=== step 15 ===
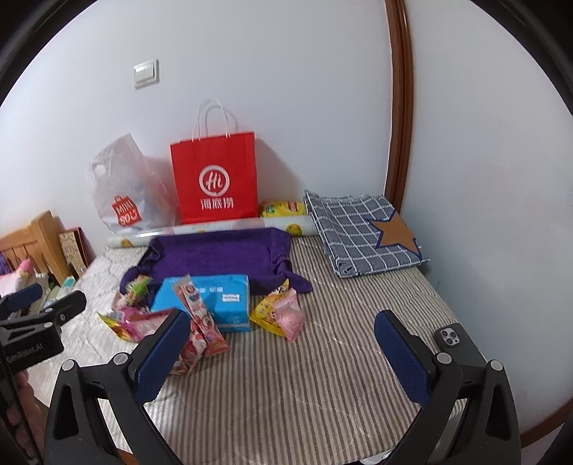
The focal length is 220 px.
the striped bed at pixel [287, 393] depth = 244mm
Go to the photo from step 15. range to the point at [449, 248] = 466mm
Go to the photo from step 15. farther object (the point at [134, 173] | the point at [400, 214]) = the point at [400, 214]
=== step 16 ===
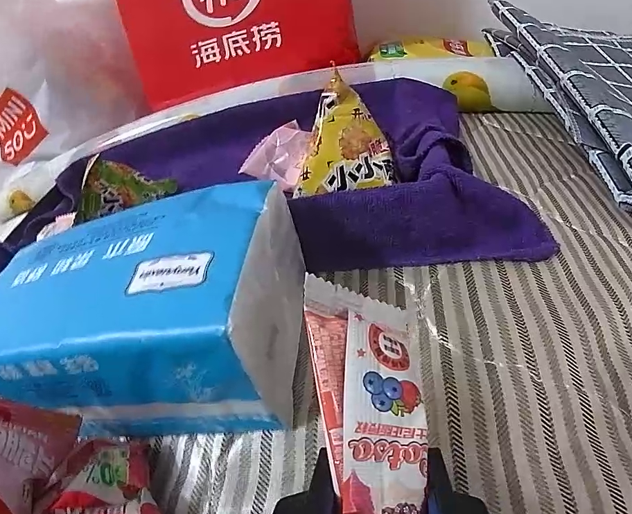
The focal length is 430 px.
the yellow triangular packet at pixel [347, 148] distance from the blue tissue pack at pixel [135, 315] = 135mm
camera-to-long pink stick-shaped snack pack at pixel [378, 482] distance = 88mm
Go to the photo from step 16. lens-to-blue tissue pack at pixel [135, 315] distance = 115mm
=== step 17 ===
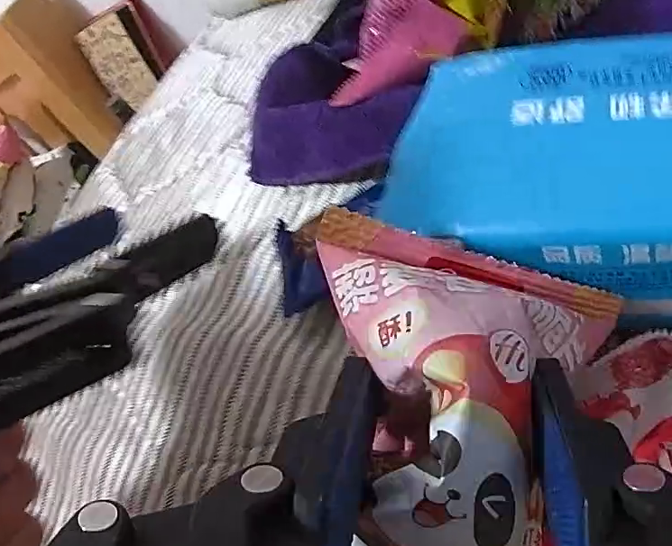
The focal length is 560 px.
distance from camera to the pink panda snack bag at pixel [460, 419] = 92mm
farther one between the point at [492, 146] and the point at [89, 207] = the point at [89, 207]
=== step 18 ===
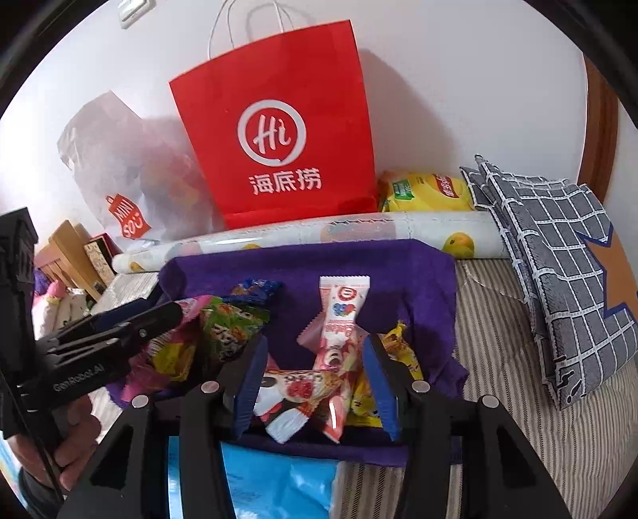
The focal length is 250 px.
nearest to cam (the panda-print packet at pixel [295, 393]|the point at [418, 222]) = the panda-print packet at pixel [295, 393]
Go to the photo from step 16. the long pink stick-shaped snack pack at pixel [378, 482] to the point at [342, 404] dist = 20mm
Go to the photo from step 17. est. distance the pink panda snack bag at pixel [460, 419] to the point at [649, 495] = 35mm
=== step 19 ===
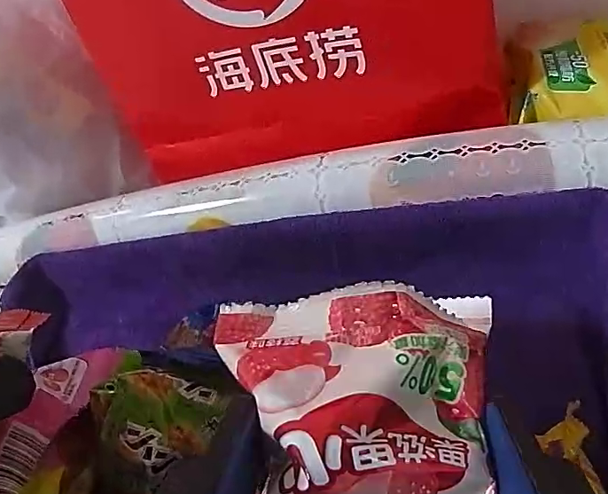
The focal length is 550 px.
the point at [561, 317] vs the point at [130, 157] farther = the point at [130, 157]
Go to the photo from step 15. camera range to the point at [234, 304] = 310mm
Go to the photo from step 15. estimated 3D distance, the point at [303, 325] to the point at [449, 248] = 444mm
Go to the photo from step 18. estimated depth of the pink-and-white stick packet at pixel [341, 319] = 172mm
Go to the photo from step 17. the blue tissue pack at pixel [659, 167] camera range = 118mm
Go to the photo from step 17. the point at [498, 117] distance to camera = 153mm
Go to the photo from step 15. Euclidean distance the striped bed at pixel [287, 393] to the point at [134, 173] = 607mm
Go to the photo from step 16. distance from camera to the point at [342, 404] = 96mm
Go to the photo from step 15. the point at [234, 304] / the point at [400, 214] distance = 663mm
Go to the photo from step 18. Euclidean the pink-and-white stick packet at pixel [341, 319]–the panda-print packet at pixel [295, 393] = 62mm
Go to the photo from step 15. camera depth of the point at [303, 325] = 347mm
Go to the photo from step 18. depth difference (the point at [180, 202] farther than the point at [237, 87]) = 122mm
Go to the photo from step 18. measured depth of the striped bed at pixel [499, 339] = 183mm
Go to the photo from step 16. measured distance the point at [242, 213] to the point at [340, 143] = 83mm
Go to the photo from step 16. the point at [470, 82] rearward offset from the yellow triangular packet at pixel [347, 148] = 125mm
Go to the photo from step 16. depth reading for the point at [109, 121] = 439mm
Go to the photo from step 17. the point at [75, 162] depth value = 1060mm
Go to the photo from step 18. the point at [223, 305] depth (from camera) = 221mm
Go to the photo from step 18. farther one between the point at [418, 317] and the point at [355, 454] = the point at [418, 317]
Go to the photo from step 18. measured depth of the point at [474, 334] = 196mm
